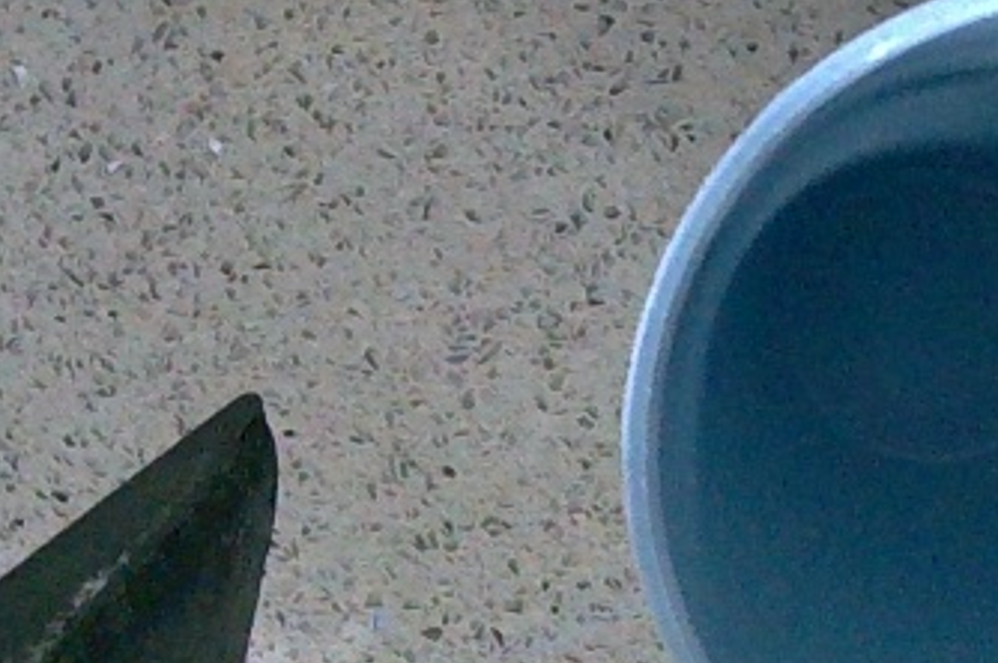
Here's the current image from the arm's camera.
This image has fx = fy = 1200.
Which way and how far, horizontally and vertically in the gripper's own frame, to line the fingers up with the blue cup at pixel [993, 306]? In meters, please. Right by 0.048 m and down by 0.044 m
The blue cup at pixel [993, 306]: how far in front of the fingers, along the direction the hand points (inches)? 3.2 in
